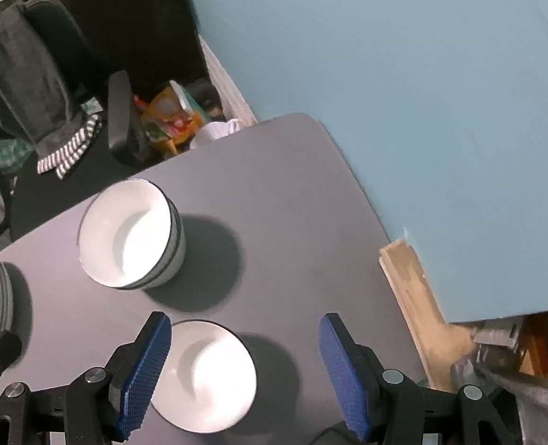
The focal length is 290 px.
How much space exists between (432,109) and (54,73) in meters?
0.818

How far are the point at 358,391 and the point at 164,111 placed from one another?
3.117 feet

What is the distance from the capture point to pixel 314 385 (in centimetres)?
26.9

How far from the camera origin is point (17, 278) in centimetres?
31.0

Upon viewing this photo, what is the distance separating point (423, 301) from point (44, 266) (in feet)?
1.579

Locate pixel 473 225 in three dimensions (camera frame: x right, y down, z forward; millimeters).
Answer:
(151, -1, 184)

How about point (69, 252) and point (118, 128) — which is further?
point (118, 128)

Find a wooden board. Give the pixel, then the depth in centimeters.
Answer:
(414, 290), 26.6 centimeters

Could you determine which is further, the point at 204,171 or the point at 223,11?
the point at 223,11

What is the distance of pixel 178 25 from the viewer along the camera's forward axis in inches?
32.03

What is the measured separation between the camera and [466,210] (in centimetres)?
18.7

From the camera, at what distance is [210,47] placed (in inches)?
31.97

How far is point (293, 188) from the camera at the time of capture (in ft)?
1.142

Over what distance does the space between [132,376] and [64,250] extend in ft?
1.170

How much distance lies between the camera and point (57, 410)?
52 mm

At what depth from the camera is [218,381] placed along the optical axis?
26.3cm

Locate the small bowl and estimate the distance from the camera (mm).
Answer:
[210, 377], 266 mm

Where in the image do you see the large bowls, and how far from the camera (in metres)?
(130,233), 0.315 metres

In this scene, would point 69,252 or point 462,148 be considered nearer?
point 462,148

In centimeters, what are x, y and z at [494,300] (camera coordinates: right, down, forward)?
(17.5, 5.5, 17.5)
